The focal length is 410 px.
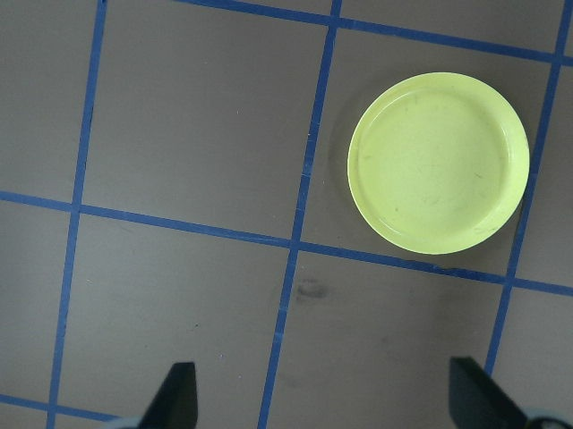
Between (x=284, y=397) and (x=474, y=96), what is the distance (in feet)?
1.25

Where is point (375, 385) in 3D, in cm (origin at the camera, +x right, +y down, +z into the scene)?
(9.6, 19.2, 46.3)

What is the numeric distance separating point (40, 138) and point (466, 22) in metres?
0.46

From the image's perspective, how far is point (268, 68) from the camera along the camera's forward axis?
43.0 centimetres

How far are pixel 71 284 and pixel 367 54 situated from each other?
40.6 centimetres

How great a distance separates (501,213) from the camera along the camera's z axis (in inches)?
16.85

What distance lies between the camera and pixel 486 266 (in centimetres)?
44.6

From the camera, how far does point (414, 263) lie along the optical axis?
0.45m

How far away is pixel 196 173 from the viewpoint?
443 millimetres

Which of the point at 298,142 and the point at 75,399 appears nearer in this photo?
the point at 298,142

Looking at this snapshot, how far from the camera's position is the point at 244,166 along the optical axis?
0.44m

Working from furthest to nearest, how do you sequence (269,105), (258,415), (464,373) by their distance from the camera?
(258,415), (269,105), (464,373)

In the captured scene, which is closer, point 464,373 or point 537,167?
point 464,373

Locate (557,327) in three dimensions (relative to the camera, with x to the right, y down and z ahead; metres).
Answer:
(0.292, 0.125, 0.451)

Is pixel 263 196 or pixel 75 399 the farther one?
pixel 75 399

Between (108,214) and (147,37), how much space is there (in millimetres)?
192

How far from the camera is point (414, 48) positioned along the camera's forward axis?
424 mm

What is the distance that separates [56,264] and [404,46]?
44.0 centimetres

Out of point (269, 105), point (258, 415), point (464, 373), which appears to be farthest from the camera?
point (258, 415)

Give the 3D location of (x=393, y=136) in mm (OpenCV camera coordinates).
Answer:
(107, -81, 431)

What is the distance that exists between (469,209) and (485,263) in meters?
0.06

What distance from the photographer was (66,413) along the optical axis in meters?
0.48

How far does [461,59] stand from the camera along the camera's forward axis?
0.42m
